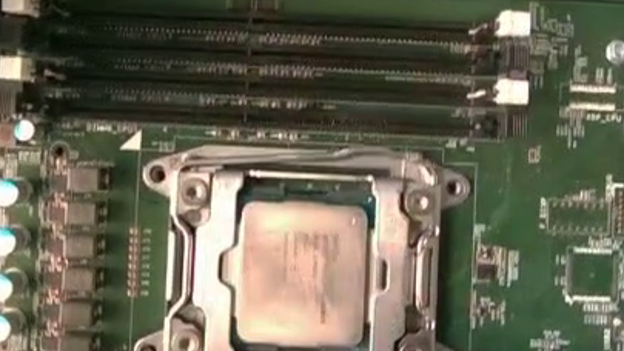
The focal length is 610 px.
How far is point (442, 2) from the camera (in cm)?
19.5
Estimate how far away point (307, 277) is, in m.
0.185
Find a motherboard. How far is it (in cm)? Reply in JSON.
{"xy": [117, 199], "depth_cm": 19.3}
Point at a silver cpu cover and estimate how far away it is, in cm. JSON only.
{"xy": [305, 248], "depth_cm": 18.5}
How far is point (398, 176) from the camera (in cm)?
19.1
